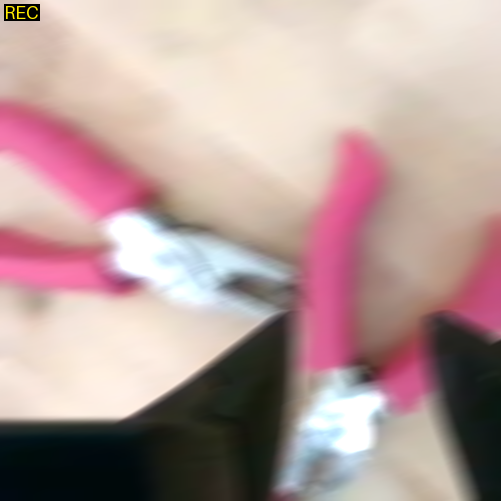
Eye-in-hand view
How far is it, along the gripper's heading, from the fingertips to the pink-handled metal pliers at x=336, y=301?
about 1.4 inches

